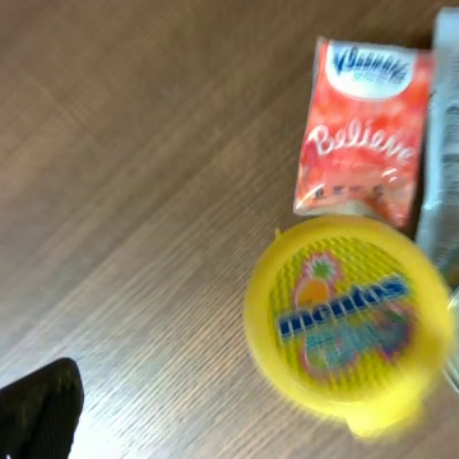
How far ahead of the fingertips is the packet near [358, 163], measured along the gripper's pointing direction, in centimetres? About 9.4 centimetres.
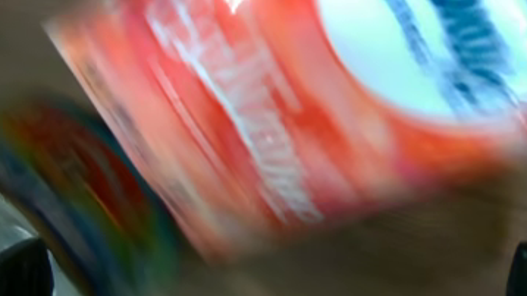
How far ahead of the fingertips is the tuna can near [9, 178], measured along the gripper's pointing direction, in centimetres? About 0.7 centimetres.
